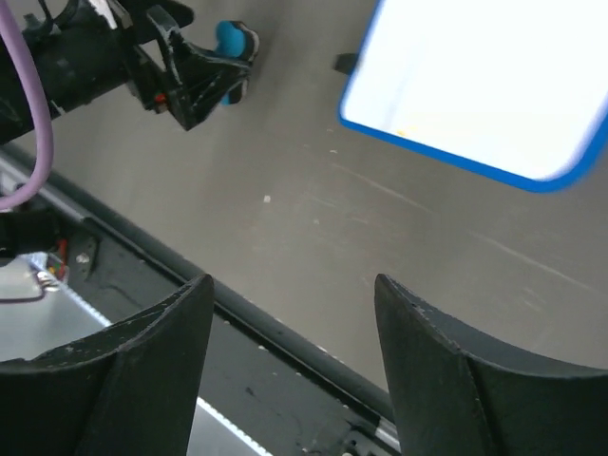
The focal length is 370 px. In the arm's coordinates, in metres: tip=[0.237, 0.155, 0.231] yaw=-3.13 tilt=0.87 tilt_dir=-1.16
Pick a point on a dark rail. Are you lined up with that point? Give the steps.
Dark rail: at (285, 332)
Spot straight below the gripper: (395, 233)
Offset right in the picture ≈ -0.120 m
Offset up in the picture ≈ -0.119 m
Picture right, in the arm's axes = (cos(yaw), sin(yaw)) = (cos(-3.13), sin(-3.13)) = (-1.000, -0.012)
Picture up, in the arm's axes = (-sin(yaw), cos(yaw)) = (0.012, -1.000)
Move = offset right × picture right + offset up × picture up = -0.120 × (-1.000, -0.012) + (-0.119) × (0.012, -1.000) = (0.119, 0.120) m
New position = tip + move = (0.237, 0.155) + (0.119, 0.120) = (0.356, 0.275) m
Length of the move = √(0.119² + 0.120²) = 0.169 m
Lined up (within 0.02 m)? 0.169 ≥ 0.02, so no
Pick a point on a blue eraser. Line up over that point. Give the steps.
Blue eraser: at (233, 38)
Spot straight below the gripper: (395, 233)
Offset right in the picture ≈ -0.129 m
Offset up in the picture ≈ 0.170 m
Picture right, in the arm's axes = (cos(yaw), sin(yaw)) = (cos(-3.13), sin(-3.13)) = (-1.000, -0.012)
Picture up, in the arm's axes = (-sin(yaw), cos(yaw)) = (0.012, -1.000)
Move = offset right × picture right + offset up × picture up = -0.129 × (-1.000, -0.012) + 0.170 × (0.012, -1.000) = (0.131, -0.168) m
New position = tip + move = (0.237, 0.155) + (0.131, -0.168) = (0.368, -0.013) m
Length of the move = √(0.131² + (-0.168)²) = 0.213 m
Lined up to begin with (within 0.02 m)? 0.213 ≥ 0.02, so no
